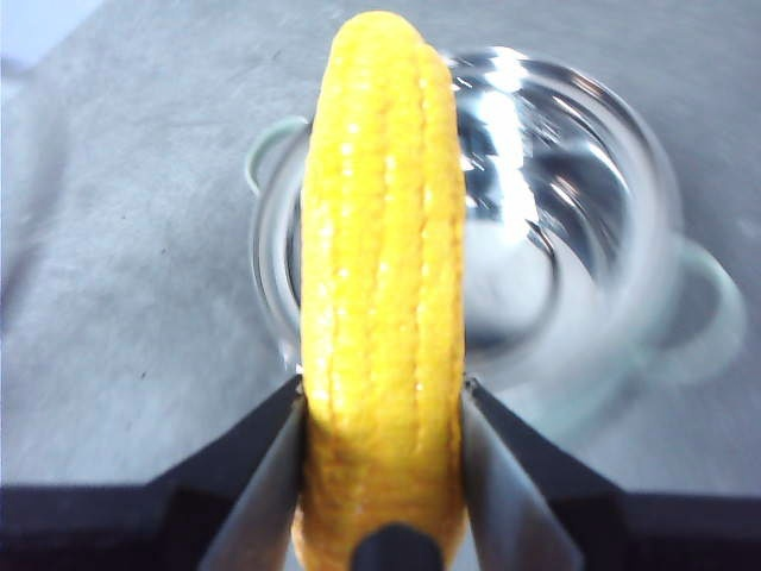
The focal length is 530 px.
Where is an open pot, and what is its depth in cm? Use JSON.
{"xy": [558, 238], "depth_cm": 38.3}
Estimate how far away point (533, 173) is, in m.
0.353
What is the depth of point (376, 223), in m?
0.109
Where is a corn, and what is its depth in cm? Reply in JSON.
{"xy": [382, 273], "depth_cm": 10.8}
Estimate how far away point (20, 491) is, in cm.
5.7
